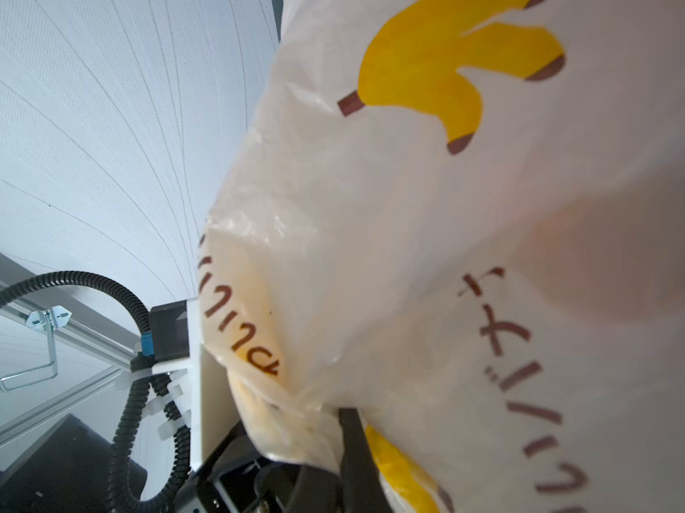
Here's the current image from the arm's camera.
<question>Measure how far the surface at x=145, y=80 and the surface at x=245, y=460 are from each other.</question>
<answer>It comes to 508 mm.</answer>
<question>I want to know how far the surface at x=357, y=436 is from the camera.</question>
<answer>83 mm.</answer>
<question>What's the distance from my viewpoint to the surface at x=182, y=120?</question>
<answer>Its depth is about 486 mm.</answer>
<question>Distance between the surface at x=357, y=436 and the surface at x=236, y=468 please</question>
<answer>About 94 mm apart.</answer>
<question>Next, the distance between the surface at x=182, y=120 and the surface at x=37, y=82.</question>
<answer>Straight line: 175 mm.</answer>
